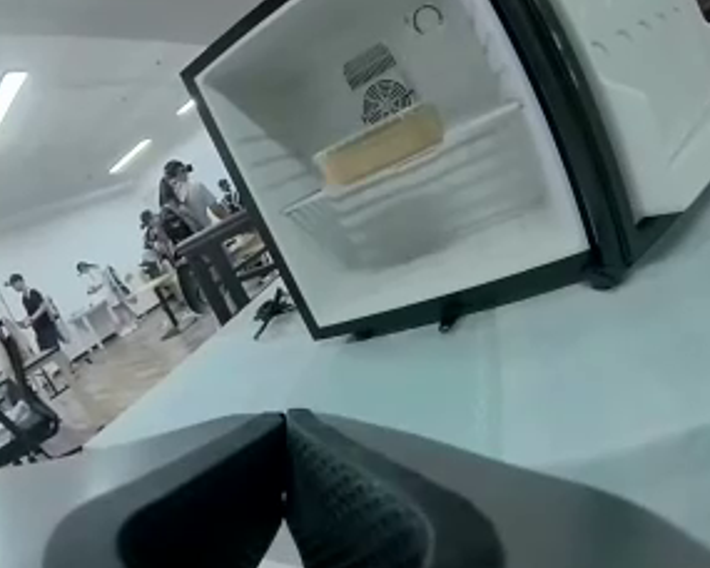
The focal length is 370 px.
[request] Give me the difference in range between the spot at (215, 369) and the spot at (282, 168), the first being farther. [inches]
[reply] 5 in
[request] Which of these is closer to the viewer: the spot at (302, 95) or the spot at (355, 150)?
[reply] The spot at (355, 150)
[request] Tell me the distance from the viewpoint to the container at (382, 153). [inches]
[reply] 16 in
